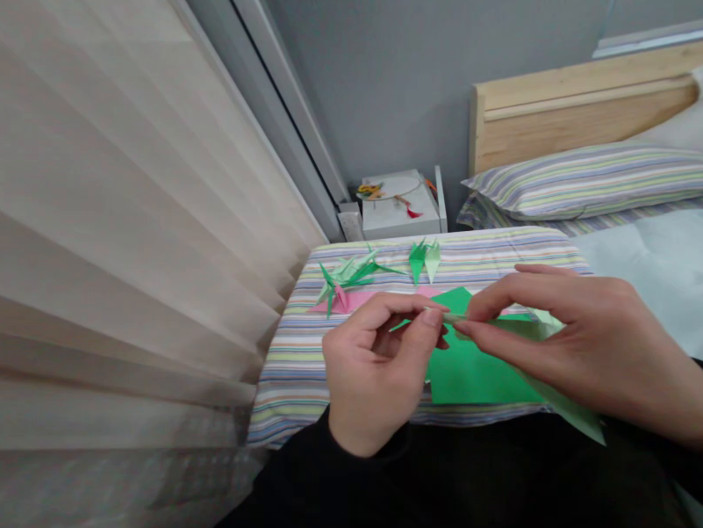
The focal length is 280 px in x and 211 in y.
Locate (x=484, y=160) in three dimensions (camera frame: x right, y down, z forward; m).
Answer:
(0.518, -0.529, 1.053)

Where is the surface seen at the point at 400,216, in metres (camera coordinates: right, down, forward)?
(0.158, -0.192, 0.865)

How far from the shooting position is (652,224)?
1.793 ft

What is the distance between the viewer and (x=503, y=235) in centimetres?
50.9

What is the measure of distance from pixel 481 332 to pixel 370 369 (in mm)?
70

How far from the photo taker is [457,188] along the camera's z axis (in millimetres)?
1417

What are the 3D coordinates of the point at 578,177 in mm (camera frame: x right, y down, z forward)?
(644, -329, 726)

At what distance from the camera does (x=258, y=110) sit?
715 millimetres

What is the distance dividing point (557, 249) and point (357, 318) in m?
0.451

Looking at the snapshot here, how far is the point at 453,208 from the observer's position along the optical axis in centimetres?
146.4

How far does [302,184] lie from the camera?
34.49 inches

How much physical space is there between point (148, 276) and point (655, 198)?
1.149m

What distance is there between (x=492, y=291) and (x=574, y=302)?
0.042 metres

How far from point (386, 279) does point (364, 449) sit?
345mm

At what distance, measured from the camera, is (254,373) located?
0.436 meters

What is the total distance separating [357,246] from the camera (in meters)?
0.599

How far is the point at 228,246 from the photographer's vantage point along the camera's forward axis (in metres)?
0.428
